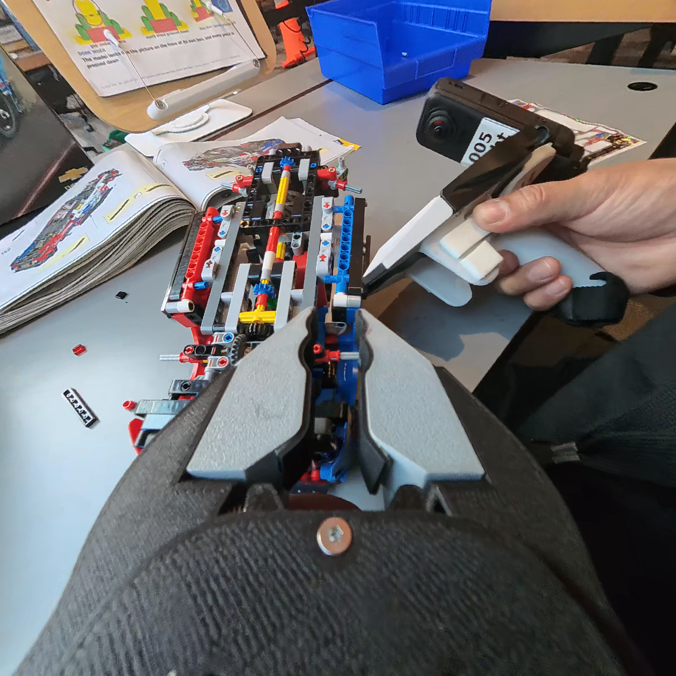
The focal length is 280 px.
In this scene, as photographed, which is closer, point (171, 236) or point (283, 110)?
point (171, 236)

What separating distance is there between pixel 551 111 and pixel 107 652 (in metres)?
0.622

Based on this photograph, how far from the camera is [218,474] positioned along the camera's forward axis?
64mm

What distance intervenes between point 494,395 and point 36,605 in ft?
1.016

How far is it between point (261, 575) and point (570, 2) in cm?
80.8

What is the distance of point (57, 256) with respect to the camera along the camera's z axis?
12.55 inches

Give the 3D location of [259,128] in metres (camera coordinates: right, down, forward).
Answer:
(-0.142, -0.380, 0.514)

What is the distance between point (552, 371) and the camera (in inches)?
8.69

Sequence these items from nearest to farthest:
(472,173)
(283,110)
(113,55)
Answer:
(472,173) → (113,55) → (283,110)

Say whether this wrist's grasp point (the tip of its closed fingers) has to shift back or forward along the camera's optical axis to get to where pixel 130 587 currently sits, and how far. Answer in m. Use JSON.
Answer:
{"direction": "back", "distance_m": 0.108}

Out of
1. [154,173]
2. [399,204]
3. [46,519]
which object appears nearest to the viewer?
[46,519]

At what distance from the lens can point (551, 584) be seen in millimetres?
46

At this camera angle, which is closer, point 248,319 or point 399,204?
point 248,319

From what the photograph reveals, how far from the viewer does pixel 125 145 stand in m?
0.540

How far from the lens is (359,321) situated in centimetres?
12.3

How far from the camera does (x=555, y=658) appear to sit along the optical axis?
3.8cm

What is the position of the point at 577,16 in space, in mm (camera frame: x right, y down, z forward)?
(390, -523, 461)

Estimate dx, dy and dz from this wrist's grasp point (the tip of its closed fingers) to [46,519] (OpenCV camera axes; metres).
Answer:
(-0.190, 0.133, 0.033)

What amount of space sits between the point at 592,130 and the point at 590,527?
1.527 feet

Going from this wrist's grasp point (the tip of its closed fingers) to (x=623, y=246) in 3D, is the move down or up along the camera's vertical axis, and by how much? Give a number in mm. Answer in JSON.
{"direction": "up", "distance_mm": 41}

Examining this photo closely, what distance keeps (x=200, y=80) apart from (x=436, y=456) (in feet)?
2.042

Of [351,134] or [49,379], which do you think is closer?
[49,379]

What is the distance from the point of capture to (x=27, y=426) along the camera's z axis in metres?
0.226

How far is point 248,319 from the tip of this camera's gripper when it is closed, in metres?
0.057

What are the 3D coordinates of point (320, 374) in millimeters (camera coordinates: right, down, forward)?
(-9, 20, 154)

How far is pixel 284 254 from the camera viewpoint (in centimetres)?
20.0

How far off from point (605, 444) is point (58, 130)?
70.3 centimetres
